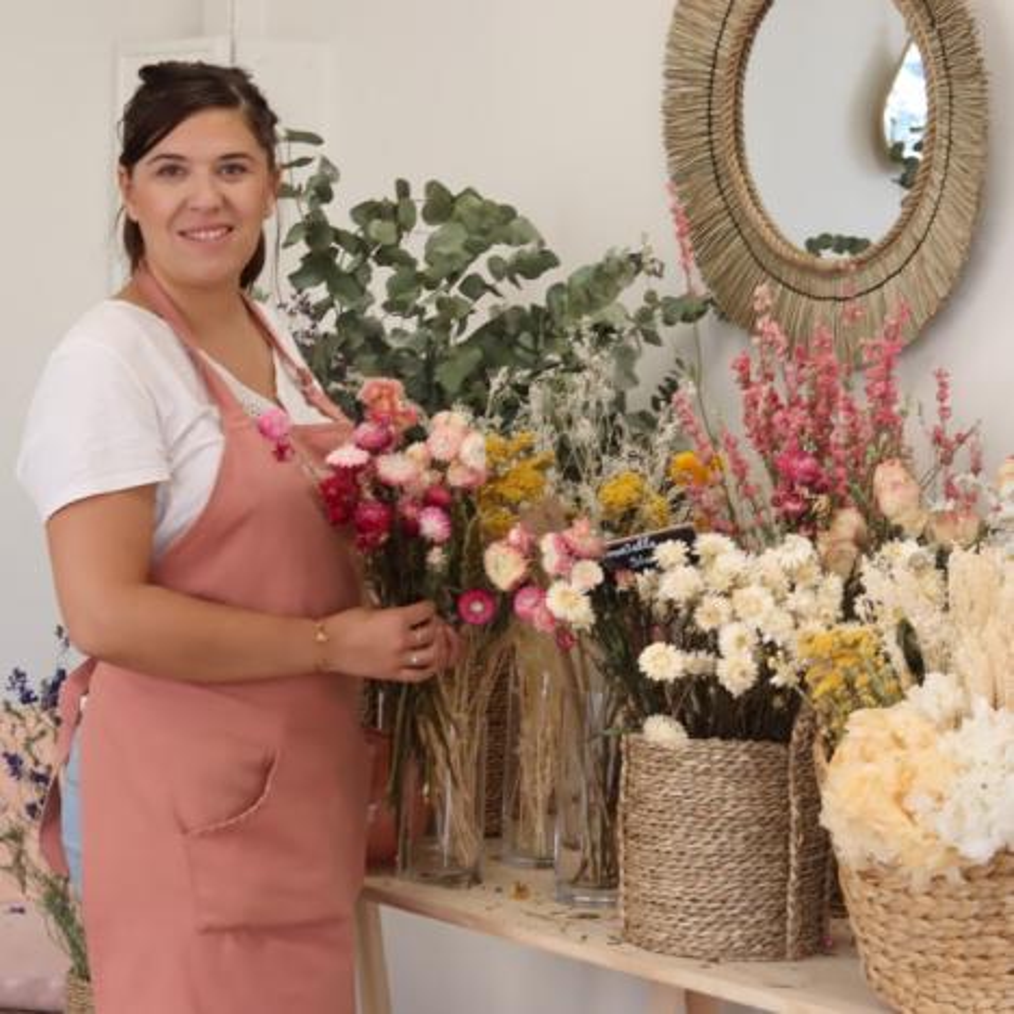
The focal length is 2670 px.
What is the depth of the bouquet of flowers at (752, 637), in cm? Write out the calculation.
Edge pixels: (635, 588), (843, 588)
True size ≈ 19.6 cm
Size in the image = 843 − 635 = 208 px
Distance = focal length × true size ÷ size in the image = 2670 × 19.6 ÷ 208 = 251.6 cm
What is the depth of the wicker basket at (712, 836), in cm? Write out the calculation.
Edge pixels: (800, 712), (800, 959)
True size ≈ 23.6 cm
Size in the image = 959 − 712 = 247 px
Distance = focal length × true size ÷ size in the image = 2670 × 23.6 ÷ 247 = 255.1 cm
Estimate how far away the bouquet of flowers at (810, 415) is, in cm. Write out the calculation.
Edge pixels: (684, 429), (977, 429)
True size ≈ 28.4 cm
Size in the image = 977 − 684 = 293 px
Distance = focal length × true size ÷ size in the image = 2670 × 28.4 ÷ 293 = 258.8 cm
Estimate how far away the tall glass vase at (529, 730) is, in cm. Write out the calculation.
Edge pixels: (540, 634), (525, 863)
True size ≈ 25.3 cm
Size in the image = √((540 − 525)² + (863 − 634)²) = 229 px
Distance = focal length × true size ÷ size in the image = 2670 × 25.3 ÷ 229 = 295.0 cm
